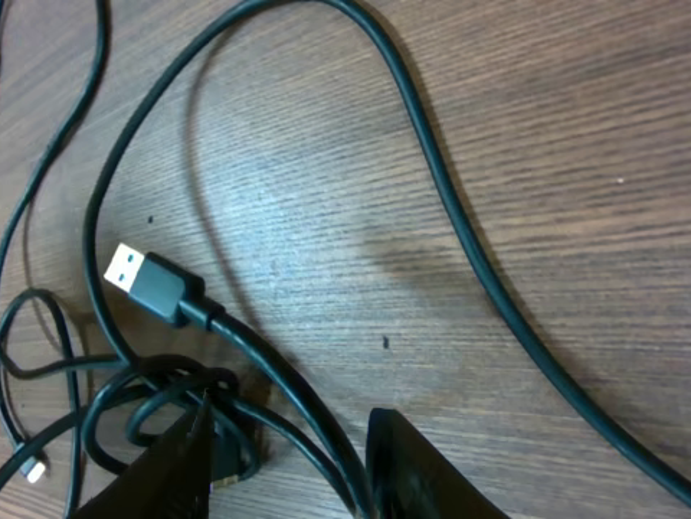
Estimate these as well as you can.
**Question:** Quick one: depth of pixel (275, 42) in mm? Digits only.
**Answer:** 196

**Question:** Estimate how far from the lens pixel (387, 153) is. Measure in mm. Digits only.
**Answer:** 175

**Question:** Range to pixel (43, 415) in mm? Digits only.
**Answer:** 286

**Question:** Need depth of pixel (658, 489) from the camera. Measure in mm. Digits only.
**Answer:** 141

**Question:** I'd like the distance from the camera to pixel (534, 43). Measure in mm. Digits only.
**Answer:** 152

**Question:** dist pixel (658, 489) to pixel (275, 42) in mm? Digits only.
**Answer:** 204

